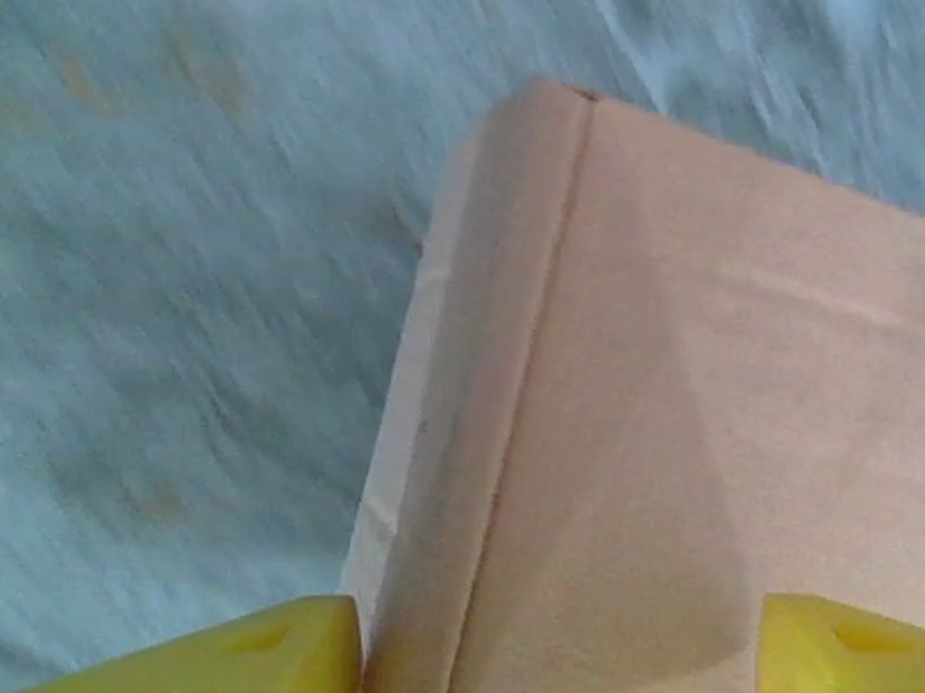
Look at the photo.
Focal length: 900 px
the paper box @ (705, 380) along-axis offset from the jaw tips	1.4 centimeters
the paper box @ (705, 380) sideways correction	right: 1.5 centimeters
